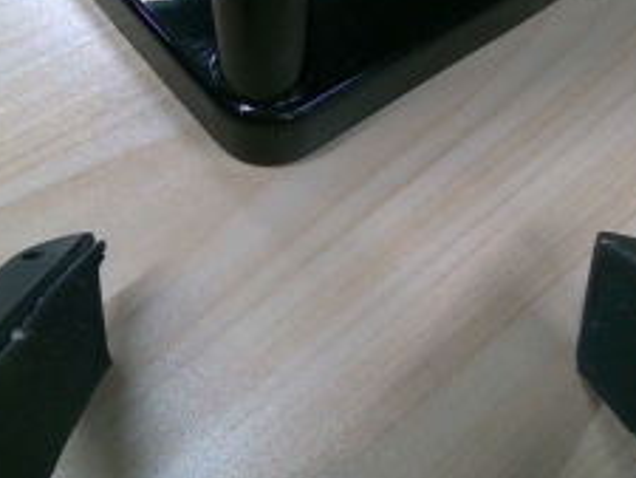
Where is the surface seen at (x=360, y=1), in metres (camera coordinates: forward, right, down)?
(0.125, 0.008, -0.048)

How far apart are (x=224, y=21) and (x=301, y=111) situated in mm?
22

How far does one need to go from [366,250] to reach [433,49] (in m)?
0.045

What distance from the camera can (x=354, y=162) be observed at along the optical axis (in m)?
0.122

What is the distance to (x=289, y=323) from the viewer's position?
10.6cm

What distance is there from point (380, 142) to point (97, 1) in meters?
0.073

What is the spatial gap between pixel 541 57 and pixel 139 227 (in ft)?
0.308

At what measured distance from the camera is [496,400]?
102 mm

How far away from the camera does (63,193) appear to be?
11.5 centimetres

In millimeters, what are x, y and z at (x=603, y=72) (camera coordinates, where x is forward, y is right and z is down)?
(136, 62, -36)

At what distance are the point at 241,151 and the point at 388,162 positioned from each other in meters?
0.029

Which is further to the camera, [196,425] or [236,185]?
[236,185]

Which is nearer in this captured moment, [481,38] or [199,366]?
[199,366]

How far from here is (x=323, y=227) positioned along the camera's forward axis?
0.377ft

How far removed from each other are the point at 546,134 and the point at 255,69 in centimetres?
6.2

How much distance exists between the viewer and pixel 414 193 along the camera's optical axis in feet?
0.392

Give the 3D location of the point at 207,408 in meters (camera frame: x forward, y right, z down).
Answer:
(0.099, -0.018, 0.027)

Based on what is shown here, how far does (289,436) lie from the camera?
97mm

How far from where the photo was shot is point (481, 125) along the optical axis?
12.8cm

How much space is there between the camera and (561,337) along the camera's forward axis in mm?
108

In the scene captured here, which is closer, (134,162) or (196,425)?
(196,425)
